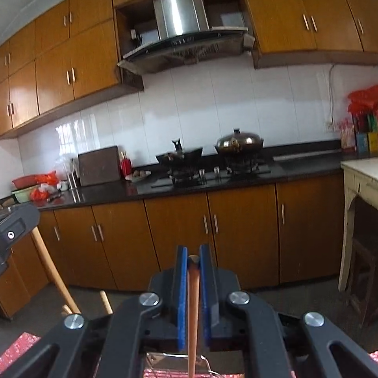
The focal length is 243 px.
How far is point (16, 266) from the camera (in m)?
1.441
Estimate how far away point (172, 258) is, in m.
1.437
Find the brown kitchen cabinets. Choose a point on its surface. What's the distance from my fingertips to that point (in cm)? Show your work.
Where the fingertips would meet: at (195, 259), depth ~ 12.9 cm
Brown kitchen cabinets: at (178, 235), depth ~ 138.6 cm
Forward = object depth - fingertip depth = 138.6 - 12.9 = 125.7 cm
Right of the fingertips ~ -8.9 cm
Down from the fingertips ~ 21.0 cm
Straight-line distance = sqrt(forward**2 + right**2 + down**2) = sqrt(125.7**2 + (-8.9)**2 + 21.0**2) = 127.8 cm
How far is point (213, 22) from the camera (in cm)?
151.5
